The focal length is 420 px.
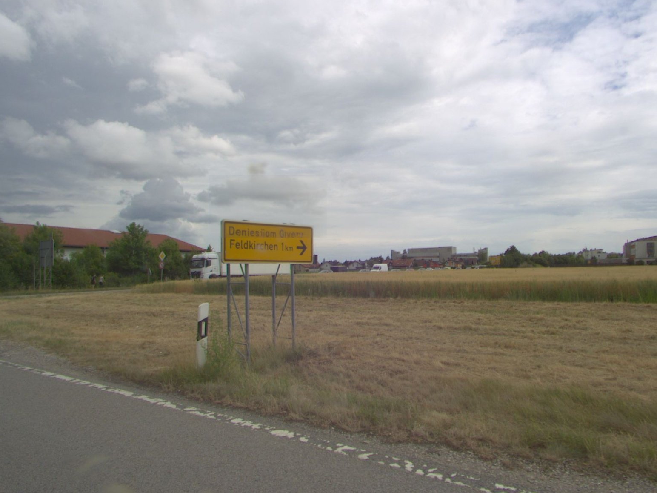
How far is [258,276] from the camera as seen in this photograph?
28.6 metres

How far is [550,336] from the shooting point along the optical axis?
30.5ft

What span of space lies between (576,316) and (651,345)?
4102mm

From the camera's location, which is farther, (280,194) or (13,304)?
(13,304)

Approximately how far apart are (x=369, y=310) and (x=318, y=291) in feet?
29.9

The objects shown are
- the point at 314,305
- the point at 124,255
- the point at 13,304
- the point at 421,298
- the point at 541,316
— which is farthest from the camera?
the point at 124,255

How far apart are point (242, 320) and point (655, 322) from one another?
38.3ft

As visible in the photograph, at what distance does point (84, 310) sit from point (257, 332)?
401 inches

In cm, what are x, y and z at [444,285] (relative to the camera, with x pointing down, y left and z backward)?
(188, -581, -2038)

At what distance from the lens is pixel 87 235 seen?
74449mm

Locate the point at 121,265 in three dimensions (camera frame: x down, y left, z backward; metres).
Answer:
(2.52, 27.36, -57.70)

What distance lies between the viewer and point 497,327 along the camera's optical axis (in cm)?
1040

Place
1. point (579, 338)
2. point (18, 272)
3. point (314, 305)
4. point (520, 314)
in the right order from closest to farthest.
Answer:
point (579, 338)
point (520, 314)
point (314, 305)
point (18, 272)

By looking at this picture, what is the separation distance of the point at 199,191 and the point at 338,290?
16746 mm

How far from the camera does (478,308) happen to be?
50.4ft

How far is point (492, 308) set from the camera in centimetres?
1480

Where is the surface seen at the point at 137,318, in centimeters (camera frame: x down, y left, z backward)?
(230, 633, -1439)

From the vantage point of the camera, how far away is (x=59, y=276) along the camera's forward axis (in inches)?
1904

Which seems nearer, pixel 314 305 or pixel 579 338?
pixel 579 338

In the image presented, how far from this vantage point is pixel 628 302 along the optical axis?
15995 mm

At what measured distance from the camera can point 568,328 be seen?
10.0 metres

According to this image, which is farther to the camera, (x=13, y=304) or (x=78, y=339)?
(x=13, y=304)

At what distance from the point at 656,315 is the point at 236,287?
21820 millimetres
